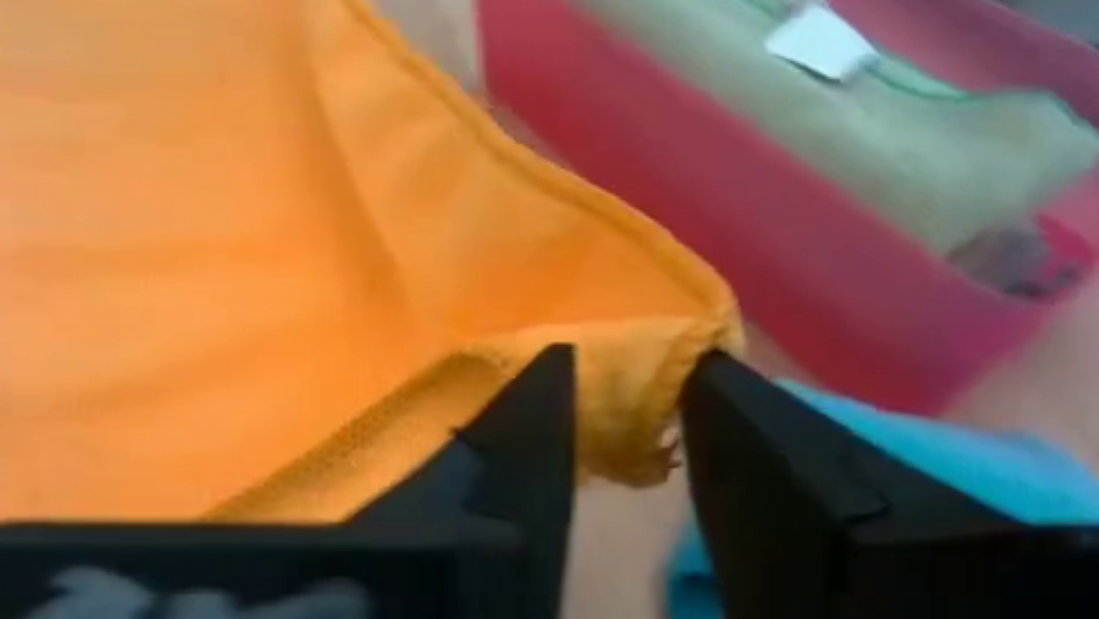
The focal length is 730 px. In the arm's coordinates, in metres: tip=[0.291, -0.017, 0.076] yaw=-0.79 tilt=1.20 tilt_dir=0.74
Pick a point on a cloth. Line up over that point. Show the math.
Cloth: pixel (1010, 469)
Spot straight below the gripper: (627, 369)
Offset right in the image ≈ 0.106 m
Offset up in the image ≈ 0.026 m, after correcting for the viewing angle (in raw pixels, the point is below the landing spot)
Image right, in the arm's axes = (cos(yaw), sin(yaw)) = (cos(-0.79), sin(-0.79)) = (0.704, -0.710)
Image up, in the arm's axes = (-sin(yaw), cos(yaw)) = (0.710, 0.704)
Move = offset right × image right + offset up × image up = 0.106 × (0.704, -0.710) + 0.026 × (0.710, 0.704) = (0.093, -0.057) m
Goal = tip + move = (0.291, -0.017) + (0.093, -0.057) = (0.384, -0.074) m
Distance to move = √(0.093² + (-0.057)²) = 0.109 m
Lined up before the move (within 0.02 m)? 0.109 ≥ 0.02, so no
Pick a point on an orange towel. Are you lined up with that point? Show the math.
Orange towel: pixel (215, 257)
Spot straight below the gripper: (627, 369)
Offset right in the image ≈ -0.115 m
Offset up in the image ≈ 0.104 m
Image right, in the arm's axes = (cos(yaw), sin(yaw)) = (cos(-0.79), sin(-0.79)) = (0.704, -0.710)
Image up, in the arm's axes = (-sin(yaw), cos(yaw)) = (0.710, 0.704)
Move = offset right × image right + offset up × image up = -0.115 × (0.704, -0.710) + 0.104 × (0.710, 0.704) = (-0.007, 0.155) m
Goal = tip + move = (0.291, -0.017) + (-0.007, 0.155) = (0.284, 0.138) m
Distance to move = √((-0.007)² + 0.155²) = 0.155 m
Lined up (within 0.02 m)? 0.155 ≥ 0.02, so no
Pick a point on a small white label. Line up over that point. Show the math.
Small white label: pixel (814, 39)
Spot straight below the gripper: (627, 369)
Offset right in the image ≈ 0.096 m
Offset up in the image ≈ 0.205 m
Image right, in the arm's axes = (cos(yaw), sin(yaw)) = (cos(-0.79), sin(-0.79)) = (0.704, -0.710)
Image up, in the arm's axes = (-sin(yaw), cos(yaw)) = (0.710, 0.704)
Move = offset right × image right + offset up × image up = 0.096 × (0.704, -0.710) + 0.205 × (0.710, 0.704) = (0.213, 0.076) m
Goal = tip + move = (0.291, -0.017) + (0.213, 0.076) = (0.504, 0.059) m
Distance to move = √(0.213² + 0.076²) = 0.226 m
Lined up before the move (within 0.02 m)? 0.226 ≥ 0.02, so no
